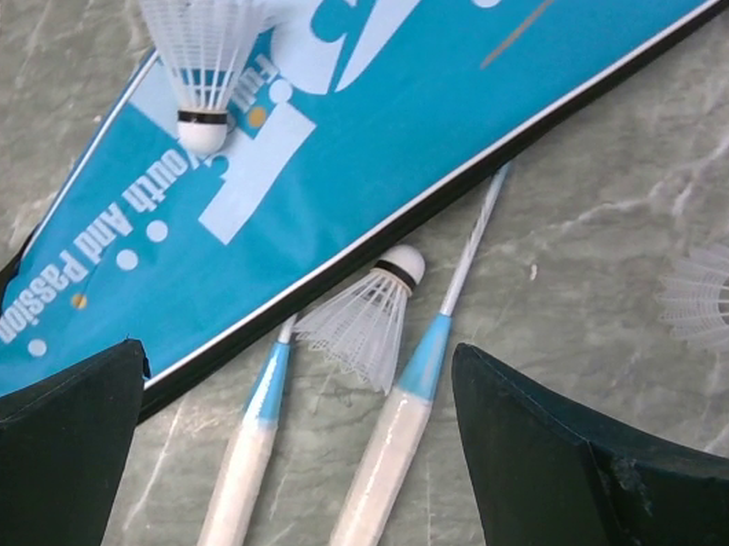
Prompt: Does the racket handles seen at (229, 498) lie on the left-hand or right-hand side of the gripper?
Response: left

